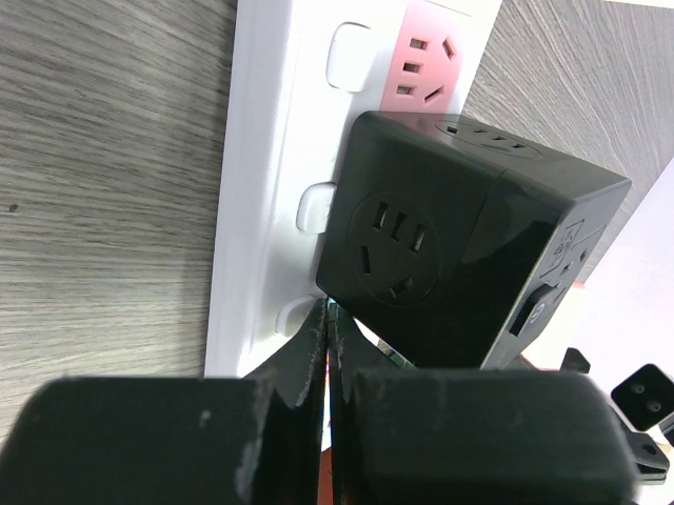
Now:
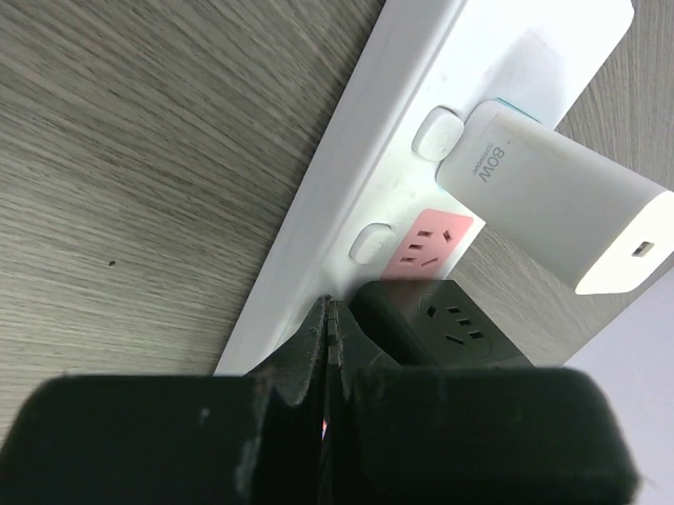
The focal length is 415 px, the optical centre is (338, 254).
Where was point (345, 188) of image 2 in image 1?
[279, 14]
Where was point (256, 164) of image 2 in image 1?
[157, 26]
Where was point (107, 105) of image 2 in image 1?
out of view
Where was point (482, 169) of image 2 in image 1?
out of view
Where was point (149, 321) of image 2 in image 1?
[105, 280]
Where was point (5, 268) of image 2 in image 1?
out of view
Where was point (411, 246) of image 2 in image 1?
[397, 95]
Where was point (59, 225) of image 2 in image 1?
out of view
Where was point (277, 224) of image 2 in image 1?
[222, 117]
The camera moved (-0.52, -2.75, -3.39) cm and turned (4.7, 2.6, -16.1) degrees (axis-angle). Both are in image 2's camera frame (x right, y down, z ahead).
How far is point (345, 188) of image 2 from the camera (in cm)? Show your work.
In image 1: (279, 14)
Lens distortion: small
Corrected for the turn = (279, 14) rotated by (-4.7, -2.6, 16.1) degrees = (325, 47)
Parallax in y = 47 - 188 = -141 px
Pixels from centre = 47 - 254 = -207 px
Depth = (focal length × move down - pixels from centre × move ahead) / parallax = (415 × (-2.75) - (-207) × (-3.39)) / (-141) = (-1141.25 - 701.73) / (-141) = -1842.98 / (-141) = 13.1 cm
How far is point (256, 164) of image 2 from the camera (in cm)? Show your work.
In image 1: (157, 26)
Lens distortion: small
Corrected for the turn = (157, 26) rotated by (-4.7, -2.6, 16.1) degrees = (207, 23)
Parallax in y = 23 - 164 = -141 px
Pixels from centre = 23 - 254 = -231 px
Depth = (focal length × move down - pixels from centre × move ahead) / parallax = (415 × (-2.75) - (-231) × (-3.39)) / (-141) = (-1141.25 - 783.09) / (-141) = -1924.34 / (-141) = 13.6 cm
